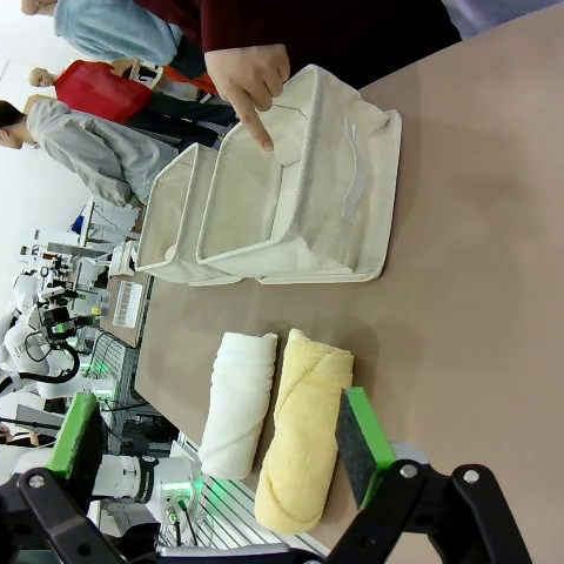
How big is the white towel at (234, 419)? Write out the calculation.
Real size ~ 20.6 cm
Opposite edges: (225, 479), (249, 335)
Size in pixels = sqrt((249 - 225)**2 + (479 - 335)**2) = 146 px
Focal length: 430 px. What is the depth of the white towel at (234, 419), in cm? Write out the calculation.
Distance from the camera = focal length * real size / size in pixels = 430 * 20.6 / 146 = 60.7 cm
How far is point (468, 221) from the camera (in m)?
0.363
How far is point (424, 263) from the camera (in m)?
0.405
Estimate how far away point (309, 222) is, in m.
0.411
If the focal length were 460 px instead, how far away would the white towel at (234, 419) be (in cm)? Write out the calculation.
Distance from the camera = focal length * real size / size in pixels = 460 * 20.6 / 146 = 64.9 cm
